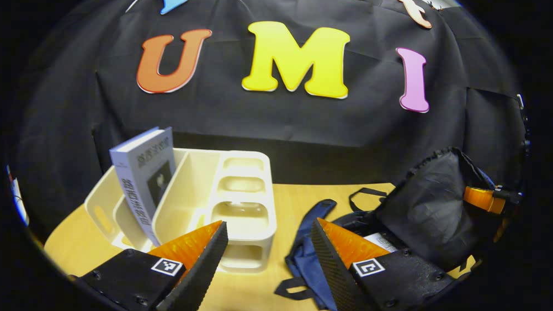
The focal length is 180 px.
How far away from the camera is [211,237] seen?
0.347 ft

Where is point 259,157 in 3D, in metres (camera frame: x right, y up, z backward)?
(-0.037, -0.005, -0.367)

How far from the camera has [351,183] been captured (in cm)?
63.5

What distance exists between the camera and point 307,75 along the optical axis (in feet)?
1.687

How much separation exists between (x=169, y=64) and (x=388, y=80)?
31.01 inches

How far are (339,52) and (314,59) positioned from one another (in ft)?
0.322

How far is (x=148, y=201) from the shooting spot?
22.4cm

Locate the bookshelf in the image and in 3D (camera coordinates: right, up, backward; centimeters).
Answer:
(232, 198), at (-7.0, -7.8, -26.4)

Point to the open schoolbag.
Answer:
(422, 215)

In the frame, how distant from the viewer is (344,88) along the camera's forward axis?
1.696ft

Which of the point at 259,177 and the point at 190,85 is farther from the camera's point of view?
the point at 190,85

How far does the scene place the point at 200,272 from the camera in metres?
0.066

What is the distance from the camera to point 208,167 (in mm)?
379

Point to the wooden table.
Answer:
(254, 303)

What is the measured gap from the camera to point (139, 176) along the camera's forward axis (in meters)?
0.208

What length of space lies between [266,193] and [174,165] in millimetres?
232

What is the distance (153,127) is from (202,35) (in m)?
0.426

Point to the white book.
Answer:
[381,241]

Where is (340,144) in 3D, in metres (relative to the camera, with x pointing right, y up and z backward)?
(0.216, 0.042, -0.564)

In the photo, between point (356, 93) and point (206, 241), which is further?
point (356, 93)

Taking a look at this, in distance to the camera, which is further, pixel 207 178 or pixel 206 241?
pixel 207 178
